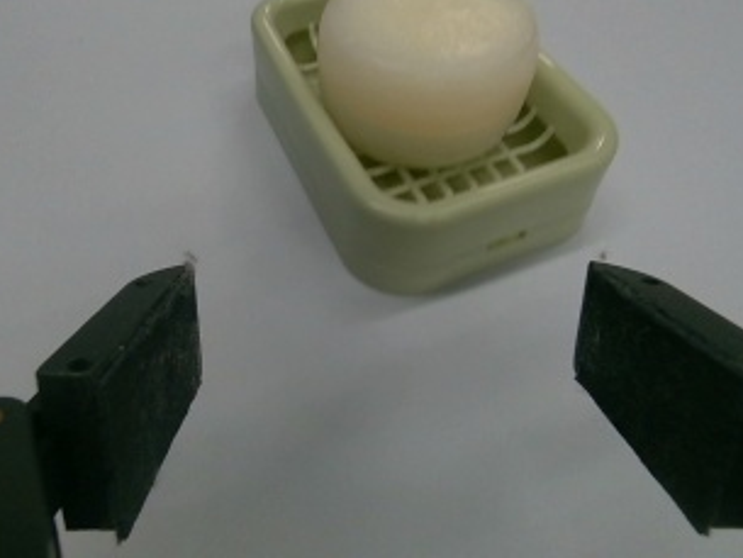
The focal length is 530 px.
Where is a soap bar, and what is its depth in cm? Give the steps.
Position in the image: (429, 35)
Endpoints: (320, 70), (534, 70)
Span in pixels = 534 - 320 = 214 px
Real span: about 6.2 cm
Distance = focal length * real span / span in pixels = 530 * 6.2 / 214 = 15.4 cm
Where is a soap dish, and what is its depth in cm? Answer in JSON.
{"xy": [425, 225], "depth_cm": 13.8}
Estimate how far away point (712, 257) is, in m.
0.165
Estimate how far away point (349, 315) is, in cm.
15.4
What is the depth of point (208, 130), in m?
0.200
